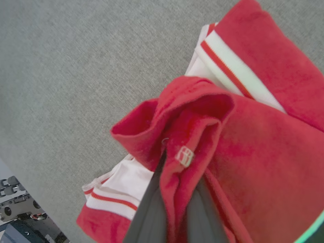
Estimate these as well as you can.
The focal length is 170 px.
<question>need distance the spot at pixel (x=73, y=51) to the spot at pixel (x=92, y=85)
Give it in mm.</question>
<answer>Around 39 millimeters.</answer>
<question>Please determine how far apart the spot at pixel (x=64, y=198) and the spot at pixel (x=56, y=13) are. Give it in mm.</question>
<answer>Roughly 182 millimeters.</answer>
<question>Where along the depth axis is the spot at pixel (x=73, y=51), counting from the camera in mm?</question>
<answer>165 millimeters or so.</answer>
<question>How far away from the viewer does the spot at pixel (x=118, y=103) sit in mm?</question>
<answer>About 145 millimeters from the camera.</answer>
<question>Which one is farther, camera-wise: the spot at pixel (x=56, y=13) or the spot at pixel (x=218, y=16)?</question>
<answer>It's the spot at pixel (x=56, y=13).</answer>
